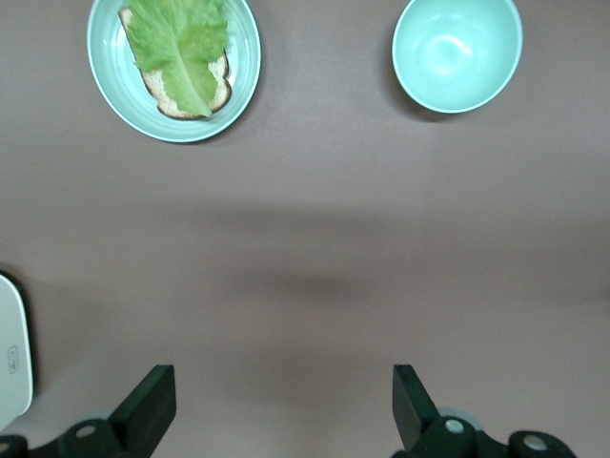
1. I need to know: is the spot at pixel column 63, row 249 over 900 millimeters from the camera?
No.
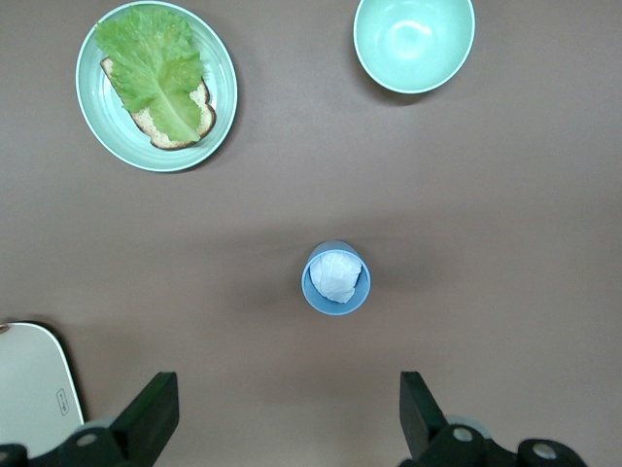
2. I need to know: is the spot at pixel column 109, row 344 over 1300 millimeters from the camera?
No.
